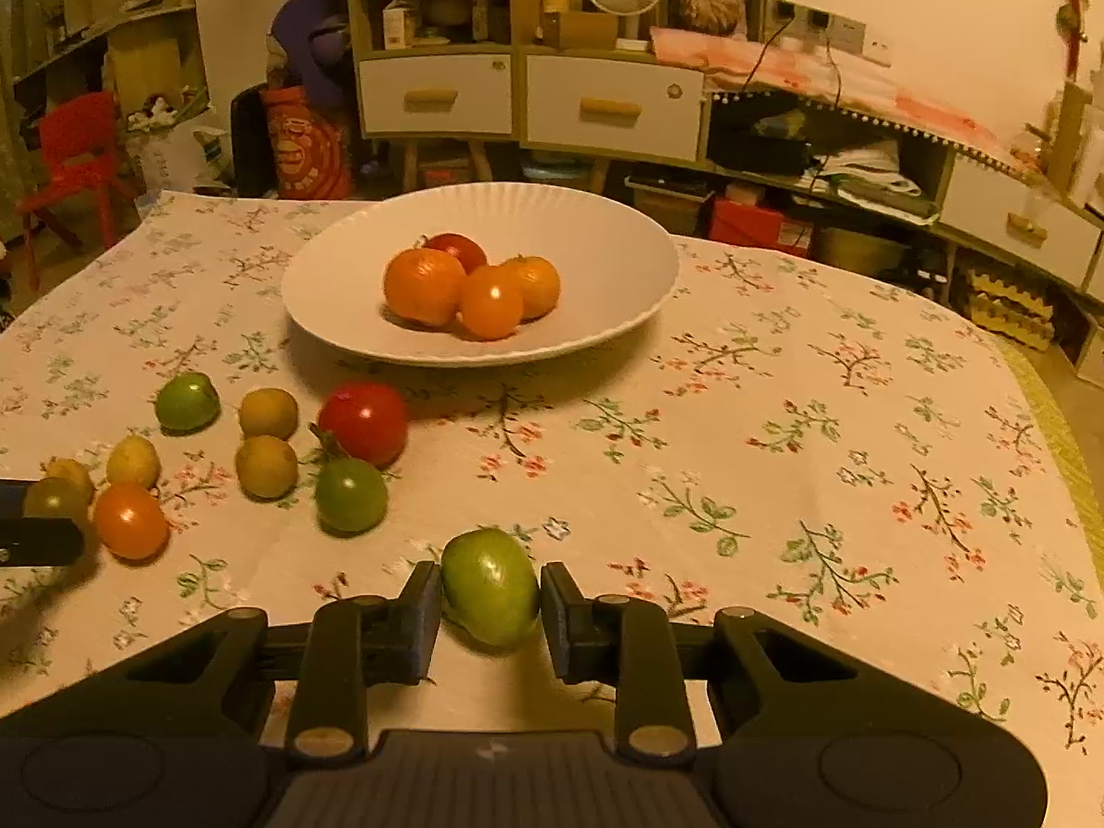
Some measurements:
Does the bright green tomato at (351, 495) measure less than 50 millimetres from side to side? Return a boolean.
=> true
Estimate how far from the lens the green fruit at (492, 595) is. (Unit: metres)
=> The camera is 0.140 metres from the green fruit at (492, 595).
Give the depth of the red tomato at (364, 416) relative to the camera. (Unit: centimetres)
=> It's about 21.7 centimetres away.
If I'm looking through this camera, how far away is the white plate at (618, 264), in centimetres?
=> Roughly 30.3 centimetres from the viewpoint.
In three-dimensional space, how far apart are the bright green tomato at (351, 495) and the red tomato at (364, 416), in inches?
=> Approximately 1.4 inches.
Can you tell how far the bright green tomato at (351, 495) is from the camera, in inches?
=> Depth: 7.8 inches.
